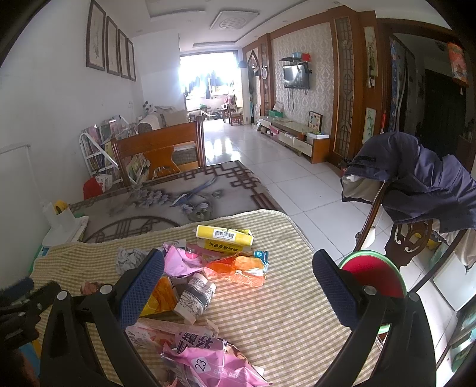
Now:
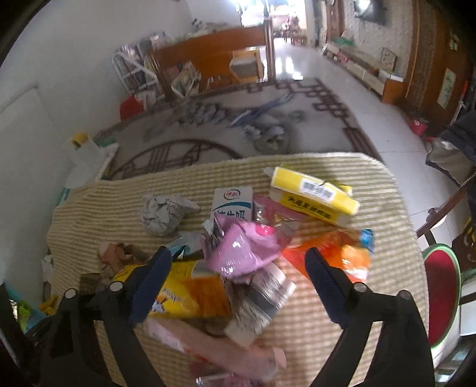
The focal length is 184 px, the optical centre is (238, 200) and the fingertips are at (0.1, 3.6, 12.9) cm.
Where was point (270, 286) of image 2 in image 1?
[198, 284]
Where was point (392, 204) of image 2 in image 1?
[288, 235]
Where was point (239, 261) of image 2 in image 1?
[176, 268]
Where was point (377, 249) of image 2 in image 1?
[278, 263]
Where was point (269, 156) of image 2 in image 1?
[198, 223]
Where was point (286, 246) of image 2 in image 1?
[206, 265]
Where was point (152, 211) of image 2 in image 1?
[124, 257]
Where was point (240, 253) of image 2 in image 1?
[177, 263]
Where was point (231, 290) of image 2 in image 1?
[176, 288]
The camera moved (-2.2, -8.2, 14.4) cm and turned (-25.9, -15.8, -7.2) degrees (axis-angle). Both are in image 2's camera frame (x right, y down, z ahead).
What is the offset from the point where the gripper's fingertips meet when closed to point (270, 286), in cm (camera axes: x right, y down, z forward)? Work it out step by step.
In image 1: (198, 284)
Lens distortion: small
Corrected for the turn = (198, 284) rotated by (25.9, 15.8, 7.2) degrees = (247, 193)
Parallax in y = 193 − 286 = -93 px
Pixels from centre = 193 − 200 = -7 px
Depth = (focal length × move down − pixels from centre × move ahead) ÷ parallax = (184 × (-8.2) − (-7) × 14.4) ÷ (-93) = (-1508.8 − (-100.8)) ÷ (-93) = -1408 ÷ (-93) = 15.1 cm
Right of the camera ≈ 2.9 cm
Down from the camera ≈ 7.7 cm
From the fingertips = (right, down, depth) − fingertips = (2.9, 7.7, 15.1) − (0.1, 3.6, 12.9) = (2.8, 4.1, 2.2) cm
Between the fingers? no
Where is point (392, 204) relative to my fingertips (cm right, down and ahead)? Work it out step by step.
In image 1: (288, 235)
Lens distortion: large, but it has little effect on this depth
Corrected for the turn = (288, 235) rotated by (25.9, 15.8, 7.2) degrees = (350, 160)
Parallax in y = 160 − 204 = -44 px
Pixels from centre = 160 − 200 = -40 px
Depth = (focal length × move down − pixels from centre × move ahead) ÷ parallax = (184 × (-8.2) − (-40) × 14.4) ÷ (-44) = (-1508.8 − (-576)) ÷ (-44) = -932.8 ÷ (-44) = 21.2 cm
Right of the camera ≈ 24.2 cm
Down from the camera ≈ 0.7 cm
From the fingertips = (right, down, depth) − fingertips = (24.2, 0.7, 21.2) − (0.1, 3.6, 12.9) = (24.1, -2.9, 8.3) cm
Between the fingers? no
